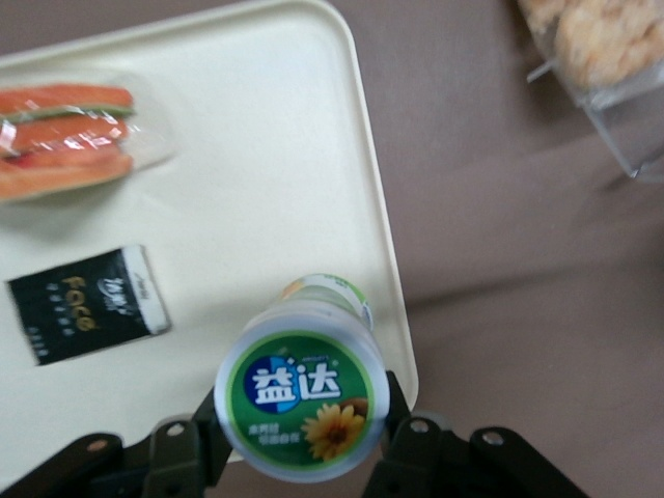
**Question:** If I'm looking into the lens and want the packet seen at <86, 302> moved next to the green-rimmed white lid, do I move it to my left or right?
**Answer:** Left.

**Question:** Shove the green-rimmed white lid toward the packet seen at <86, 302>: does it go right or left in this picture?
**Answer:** Left.

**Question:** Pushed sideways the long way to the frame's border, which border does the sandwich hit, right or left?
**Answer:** Right.

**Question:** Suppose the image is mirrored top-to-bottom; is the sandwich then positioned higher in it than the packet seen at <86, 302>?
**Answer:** No.

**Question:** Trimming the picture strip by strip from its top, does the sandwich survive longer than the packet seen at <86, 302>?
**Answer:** No.

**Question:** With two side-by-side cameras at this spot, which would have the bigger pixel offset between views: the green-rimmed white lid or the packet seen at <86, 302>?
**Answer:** The green-rimmed white lid.

